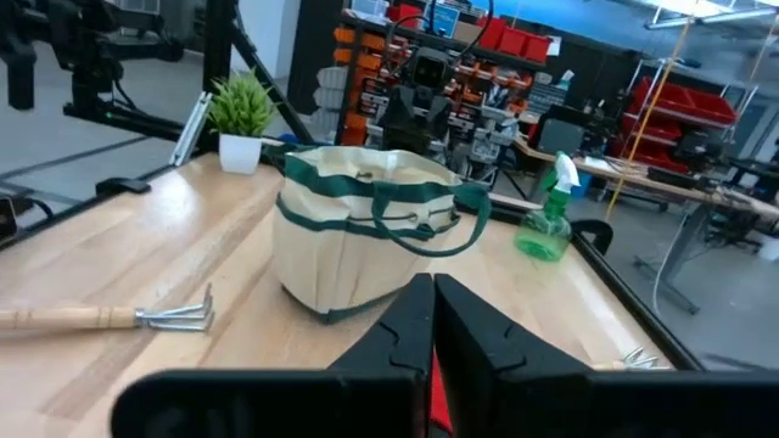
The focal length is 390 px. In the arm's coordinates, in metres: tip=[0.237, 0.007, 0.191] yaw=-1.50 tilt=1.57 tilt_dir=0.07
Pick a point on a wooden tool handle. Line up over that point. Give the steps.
Wooden tool handle: at (99, 316)
Spot straight below the gripper: below the image
Gap right in the image: about -0.213 m
Gap up in the image: about 0.168 m
Image right, in the arm's axes = (cos(yaw), sin(yaw)) = (cos(-1.50), sin(-1.50)) = (0.071, -0.997)
Image up, in the arm's axes = (-sin(yaw), cos(yaw)) = (0.997, 0.071)
Move = gap right * image right + gap up * image up = -0.213 * (0.071, -0.997) + 0.168 * (0.997, 0.071) = (0.152, 0.224) m
Target = tip + move = (0.237, 0.007) + (0.152, 0.224) = (0.389, 0.231) m
Distance to move = sqrt(0.152^2 + 0.224^2) = 0.271 m
Lined up before the move (within 0.02 m)? 0.271 >= 0.02, so no
